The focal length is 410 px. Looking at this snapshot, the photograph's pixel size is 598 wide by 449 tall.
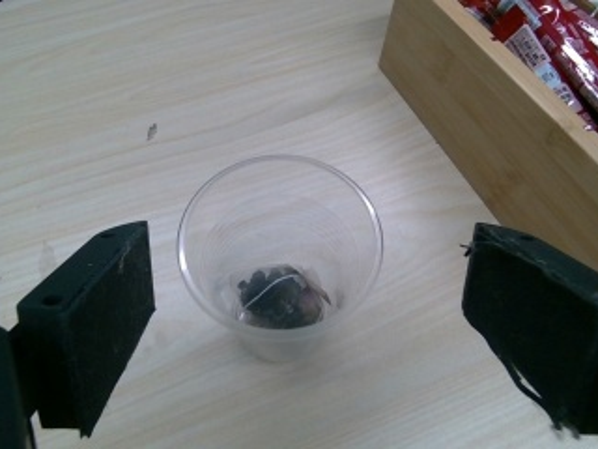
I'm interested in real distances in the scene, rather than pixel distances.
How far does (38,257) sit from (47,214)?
0.031m

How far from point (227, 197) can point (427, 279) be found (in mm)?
133

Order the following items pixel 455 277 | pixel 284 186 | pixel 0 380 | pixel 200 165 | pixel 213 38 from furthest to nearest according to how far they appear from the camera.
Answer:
pixel 213 38
pixel 200 165
pixel 455 277
pixel 284 186
pixel 0 380

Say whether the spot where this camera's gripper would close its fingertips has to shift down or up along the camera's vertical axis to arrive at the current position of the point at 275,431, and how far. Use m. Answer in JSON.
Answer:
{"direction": "down", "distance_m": 0.091}

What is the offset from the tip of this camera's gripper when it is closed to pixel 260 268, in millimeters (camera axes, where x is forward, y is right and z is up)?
(78, -21, -13)

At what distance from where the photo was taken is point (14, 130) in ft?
0.934

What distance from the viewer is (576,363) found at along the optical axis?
7.1 centimetres

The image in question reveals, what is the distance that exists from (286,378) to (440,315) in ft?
0.293

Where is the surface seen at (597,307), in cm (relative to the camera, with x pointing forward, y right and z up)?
(6.7, 4.7, -1.3)

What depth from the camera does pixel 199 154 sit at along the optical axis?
0.276 metres

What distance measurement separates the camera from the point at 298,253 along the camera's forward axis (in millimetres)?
188

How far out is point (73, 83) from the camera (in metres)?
0.310

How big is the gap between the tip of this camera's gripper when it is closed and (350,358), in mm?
117

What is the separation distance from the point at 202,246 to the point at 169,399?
0.094 meters

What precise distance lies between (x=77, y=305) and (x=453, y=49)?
24.8 cm

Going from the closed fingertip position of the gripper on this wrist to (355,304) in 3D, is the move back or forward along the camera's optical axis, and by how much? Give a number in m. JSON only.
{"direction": "forward", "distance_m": 0.022}

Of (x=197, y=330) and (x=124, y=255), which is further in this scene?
(x=197, y=330)

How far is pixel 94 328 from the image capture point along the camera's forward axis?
0.070 m

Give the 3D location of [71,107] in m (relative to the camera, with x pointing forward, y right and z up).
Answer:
(0.296, -0.172, 0.089)

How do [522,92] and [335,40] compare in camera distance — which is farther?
[335,40]

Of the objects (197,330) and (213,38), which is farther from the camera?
(213,38)

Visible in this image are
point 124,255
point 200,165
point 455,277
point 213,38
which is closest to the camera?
point 124,255

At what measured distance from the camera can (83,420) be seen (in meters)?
0.067

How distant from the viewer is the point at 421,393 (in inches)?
8.02

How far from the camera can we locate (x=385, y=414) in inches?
7.81

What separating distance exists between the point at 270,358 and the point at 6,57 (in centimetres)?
33.4

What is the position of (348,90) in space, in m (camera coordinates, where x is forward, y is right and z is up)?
(0.310, 0.037, 0.101)
